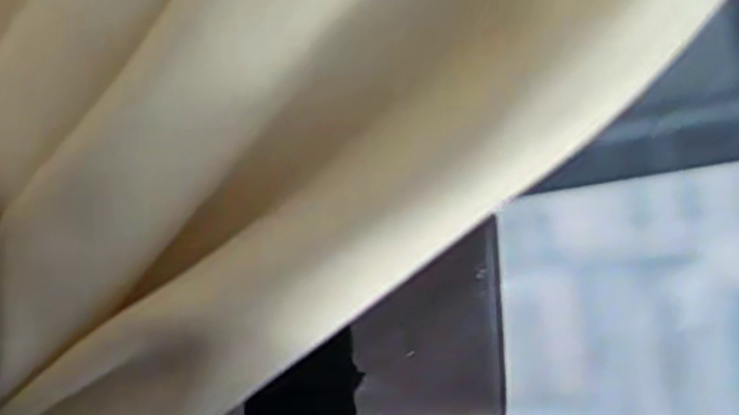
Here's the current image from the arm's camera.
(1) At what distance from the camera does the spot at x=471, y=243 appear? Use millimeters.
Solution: The camera is 600 millimeters from the spot at x=471, y=243.
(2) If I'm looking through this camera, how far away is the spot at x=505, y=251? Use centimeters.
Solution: I'd say 59.8 centimeters.
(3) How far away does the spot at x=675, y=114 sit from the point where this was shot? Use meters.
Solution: It's about 0.558 meters away.
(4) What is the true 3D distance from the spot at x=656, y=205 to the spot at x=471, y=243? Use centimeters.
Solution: About 12.0 centimeters apart.
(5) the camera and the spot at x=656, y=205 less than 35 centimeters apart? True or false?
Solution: false
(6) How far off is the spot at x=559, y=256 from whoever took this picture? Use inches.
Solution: It's roughly 23.1 inches from the lens.
